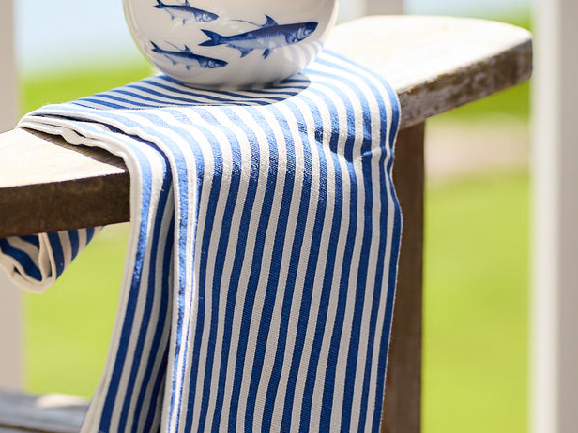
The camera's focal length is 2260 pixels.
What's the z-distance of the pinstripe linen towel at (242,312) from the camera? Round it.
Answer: I'd say 1.2 meters.
